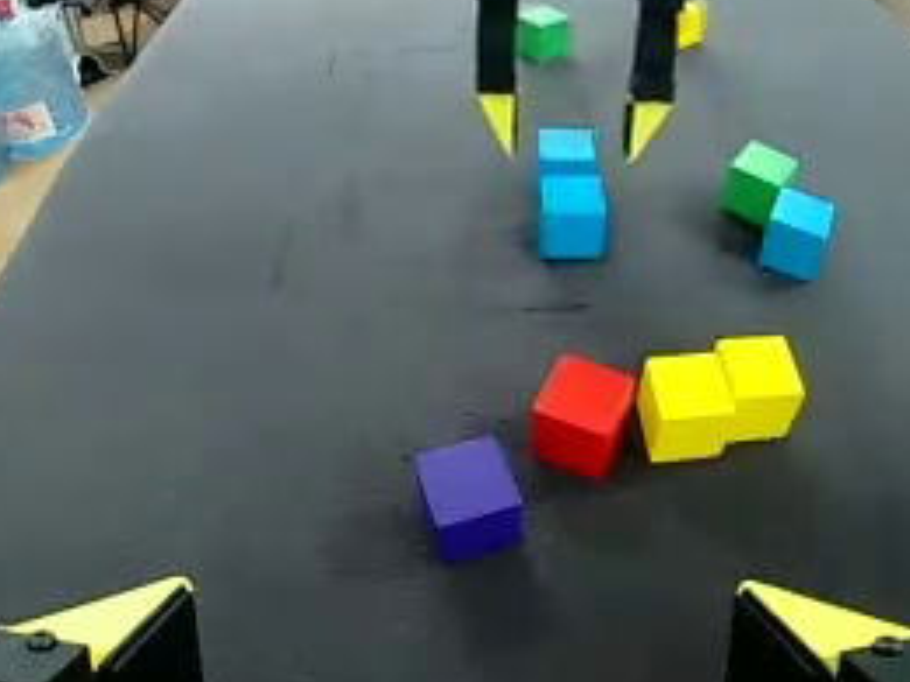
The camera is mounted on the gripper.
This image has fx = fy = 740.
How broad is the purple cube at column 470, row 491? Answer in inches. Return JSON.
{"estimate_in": 1.3}
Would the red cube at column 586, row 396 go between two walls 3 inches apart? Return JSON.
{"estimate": true}
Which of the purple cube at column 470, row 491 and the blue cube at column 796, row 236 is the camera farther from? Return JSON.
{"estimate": "blue cube"}
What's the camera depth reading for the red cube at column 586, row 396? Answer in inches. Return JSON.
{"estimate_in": 10.6}
